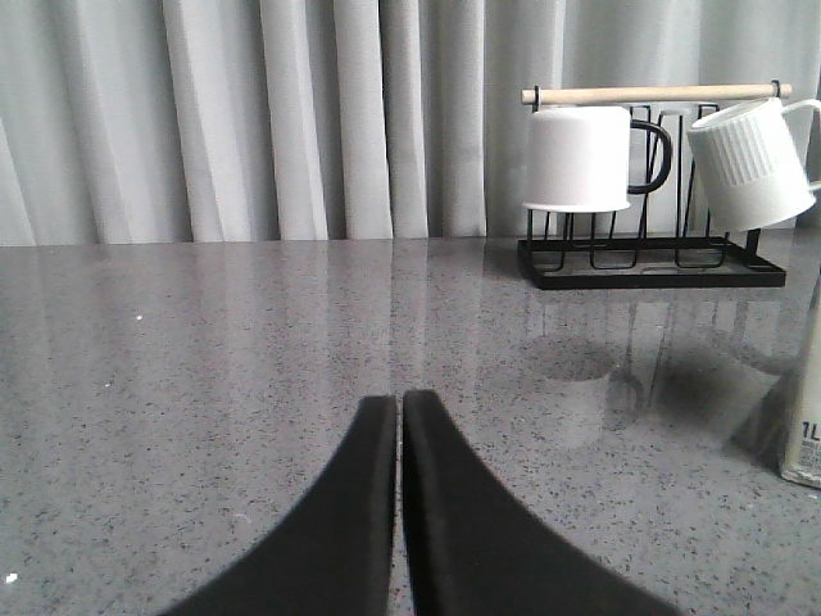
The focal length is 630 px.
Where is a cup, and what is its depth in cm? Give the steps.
Position in the image: (748, 166)
Edge pixels: (749, 101), (778, 221)
Size in the image = √((778 - 749)² + (221 - 101)²) = 123 px
True size ≈ 10.6 cm
Depth = focal length × true size / size in the image = 630 × 10.6 / 123 = 54.3 cm
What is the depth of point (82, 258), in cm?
72.7
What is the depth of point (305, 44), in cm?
73.2
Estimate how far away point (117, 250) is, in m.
0.752
